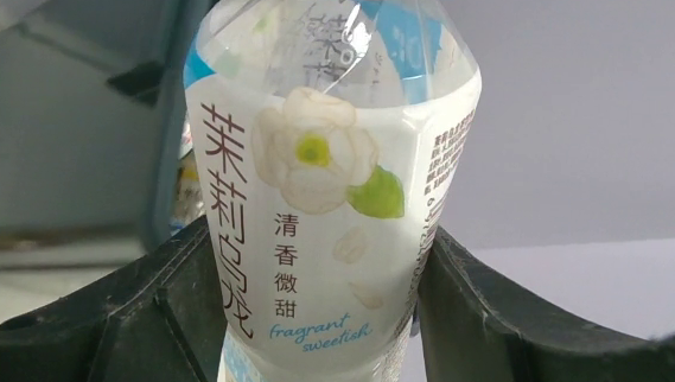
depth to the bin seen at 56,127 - 31.9 centimetres
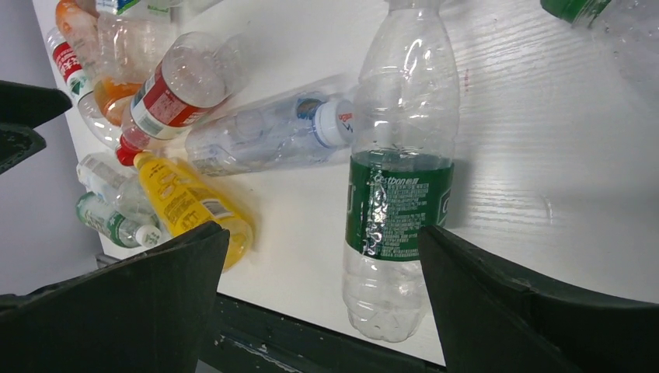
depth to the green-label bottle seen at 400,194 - 18.5 centimetres
